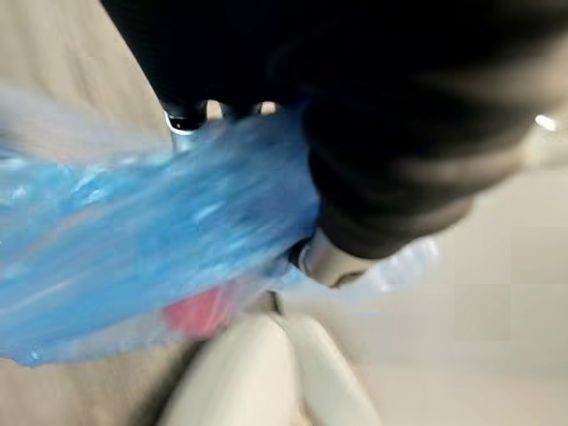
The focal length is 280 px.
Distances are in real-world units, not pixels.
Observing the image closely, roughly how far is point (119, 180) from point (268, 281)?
0.071 m

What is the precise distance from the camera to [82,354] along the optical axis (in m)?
0.116

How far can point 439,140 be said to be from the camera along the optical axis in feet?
0.135

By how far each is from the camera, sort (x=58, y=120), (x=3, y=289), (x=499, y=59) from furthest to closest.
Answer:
(x=58, y=120)
(x=3, y=289)
(x=499, y=59)

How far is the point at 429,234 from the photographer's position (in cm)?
6.8

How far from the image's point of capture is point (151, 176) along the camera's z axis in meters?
0.102

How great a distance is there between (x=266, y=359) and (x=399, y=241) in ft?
2.776

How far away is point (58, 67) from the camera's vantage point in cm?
67.1

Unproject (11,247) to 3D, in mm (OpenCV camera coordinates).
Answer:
(-81, 5, 80)

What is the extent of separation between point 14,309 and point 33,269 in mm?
12

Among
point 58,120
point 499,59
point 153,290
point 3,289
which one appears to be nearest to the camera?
point 499,59

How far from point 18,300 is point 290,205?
8.6 cm

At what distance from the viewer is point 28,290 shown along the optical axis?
0.079 meters

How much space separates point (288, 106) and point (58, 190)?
85mm

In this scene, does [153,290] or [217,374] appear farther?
[217,374]

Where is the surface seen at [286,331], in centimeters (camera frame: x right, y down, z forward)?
(-1.2, 36.3, 98.7)

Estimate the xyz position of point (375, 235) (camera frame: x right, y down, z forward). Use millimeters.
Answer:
(20, 1, 64)

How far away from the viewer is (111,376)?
0.730 metres

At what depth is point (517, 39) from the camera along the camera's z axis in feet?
0.104

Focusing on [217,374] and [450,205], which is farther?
[217,374]

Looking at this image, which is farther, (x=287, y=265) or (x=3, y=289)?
(x=287, y=265)

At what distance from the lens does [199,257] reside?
104mm

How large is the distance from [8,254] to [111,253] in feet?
0.085
